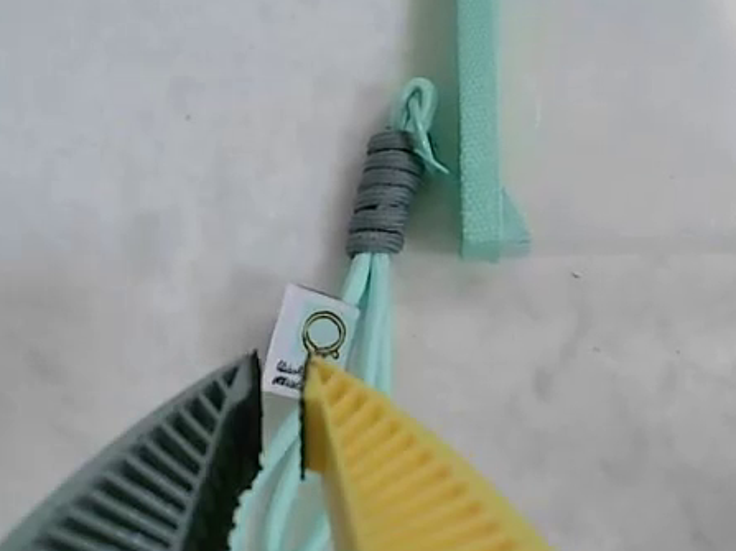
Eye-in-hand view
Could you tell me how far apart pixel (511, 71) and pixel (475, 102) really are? Approximately 2.8 centimetres.
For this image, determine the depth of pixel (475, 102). Depth: 20.4 centimetres.
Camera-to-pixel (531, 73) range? Looks like 22.5 centimetres.
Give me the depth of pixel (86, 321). 20.8 centimetres.
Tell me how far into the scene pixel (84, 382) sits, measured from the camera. Maybe 20.6 centimetres.
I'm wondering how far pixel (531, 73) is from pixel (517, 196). Approximately 3.8 centimetres.
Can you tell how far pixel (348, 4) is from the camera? Close to 22.3 centimetres.
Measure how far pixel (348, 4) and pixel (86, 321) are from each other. That's roughly 12.2 centimetres.
